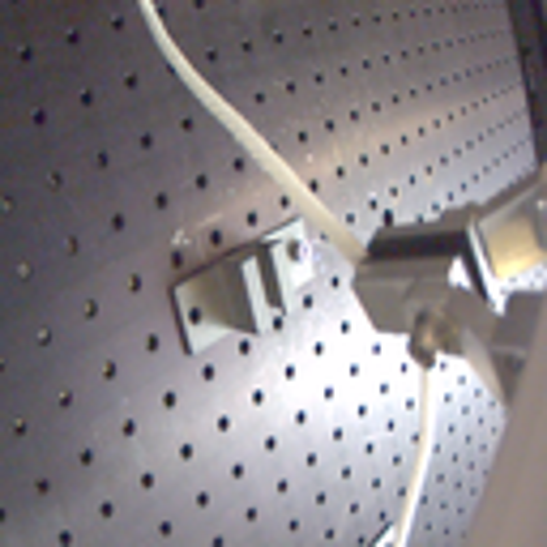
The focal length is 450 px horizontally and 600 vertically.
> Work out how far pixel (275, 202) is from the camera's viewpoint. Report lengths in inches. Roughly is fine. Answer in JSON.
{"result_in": 10}
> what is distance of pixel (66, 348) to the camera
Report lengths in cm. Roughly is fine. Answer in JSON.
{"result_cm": 20}
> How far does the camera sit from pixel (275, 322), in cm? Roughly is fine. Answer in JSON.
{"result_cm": 27}
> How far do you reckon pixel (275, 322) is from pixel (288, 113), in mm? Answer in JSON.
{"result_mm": 97}
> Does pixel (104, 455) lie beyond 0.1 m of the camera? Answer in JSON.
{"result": true}
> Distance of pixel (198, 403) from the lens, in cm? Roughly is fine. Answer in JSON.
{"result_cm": 24}
